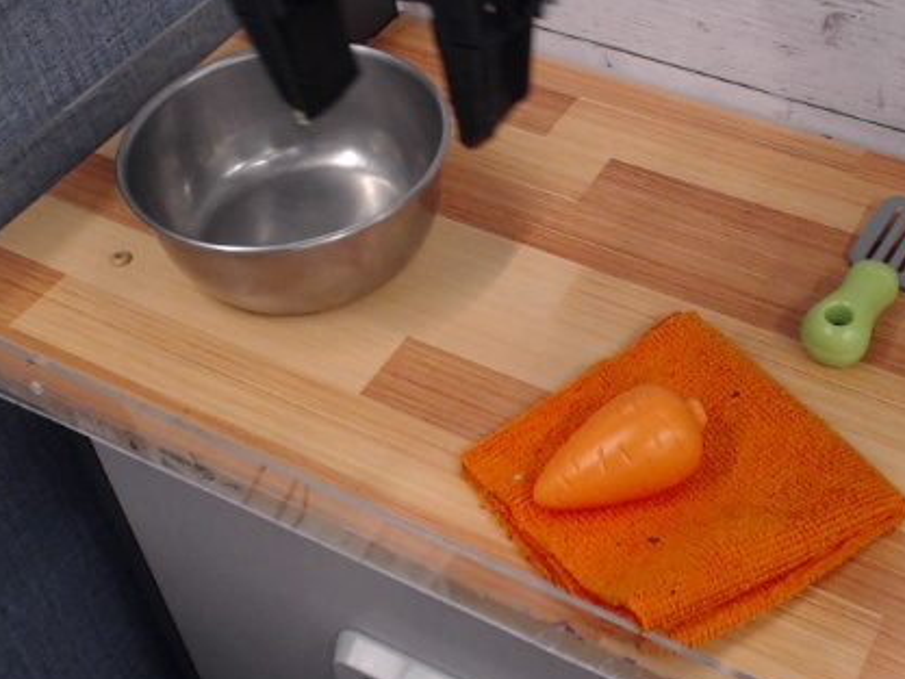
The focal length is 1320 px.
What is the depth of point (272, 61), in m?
0.36
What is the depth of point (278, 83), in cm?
36.5
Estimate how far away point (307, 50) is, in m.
0.36
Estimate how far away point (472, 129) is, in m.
0.34
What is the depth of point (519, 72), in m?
0.35
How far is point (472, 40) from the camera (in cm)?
32.2
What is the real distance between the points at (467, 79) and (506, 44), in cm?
2.2
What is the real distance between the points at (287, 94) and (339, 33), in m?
0.02
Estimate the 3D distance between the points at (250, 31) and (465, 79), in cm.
6.6
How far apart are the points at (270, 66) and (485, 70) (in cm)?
7.0
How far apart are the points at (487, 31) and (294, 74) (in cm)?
6.9
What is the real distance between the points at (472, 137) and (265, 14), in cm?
6.3
